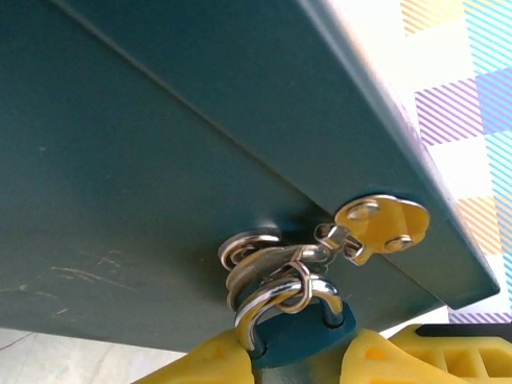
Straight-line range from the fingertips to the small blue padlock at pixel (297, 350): 1.3 cm.
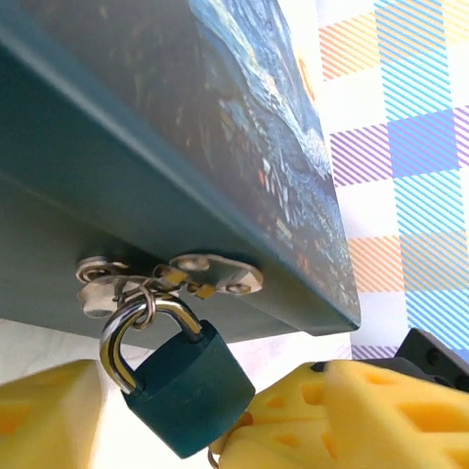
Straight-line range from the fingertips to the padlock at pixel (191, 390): 1.5 cm.
